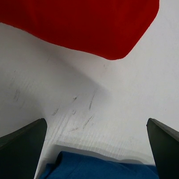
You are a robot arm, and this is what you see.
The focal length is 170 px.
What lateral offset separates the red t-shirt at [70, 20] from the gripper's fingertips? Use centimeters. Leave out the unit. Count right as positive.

-1.5

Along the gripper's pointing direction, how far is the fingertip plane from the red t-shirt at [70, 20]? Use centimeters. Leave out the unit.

2.5

